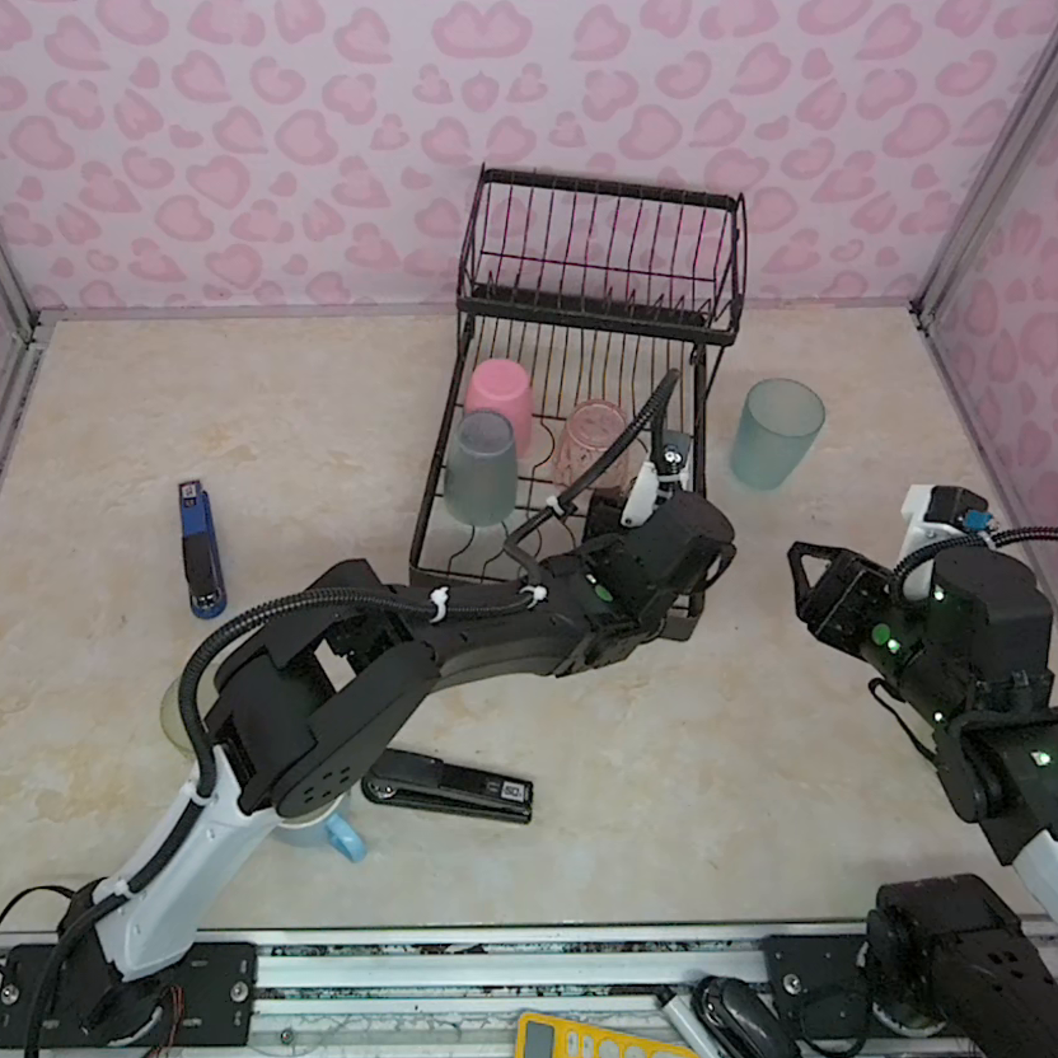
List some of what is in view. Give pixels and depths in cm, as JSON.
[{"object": "opaque pink plastic cup", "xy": [502, 385], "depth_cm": 99.0}, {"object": "yellow calculator", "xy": [546, 1048], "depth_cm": 71.1}, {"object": "black stapler", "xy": [392, 775], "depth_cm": 80.6}, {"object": "black tool front rail", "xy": [755, 1048], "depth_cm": 67.8}]
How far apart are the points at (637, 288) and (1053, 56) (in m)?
0.49
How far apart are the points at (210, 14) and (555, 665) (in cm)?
71.7
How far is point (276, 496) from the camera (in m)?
1.05
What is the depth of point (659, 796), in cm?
84.9
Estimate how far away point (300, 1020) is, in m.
0.74
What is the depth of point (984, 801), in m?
0.55
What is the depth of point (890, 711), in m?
0.67
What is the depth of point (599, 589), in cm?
71.3
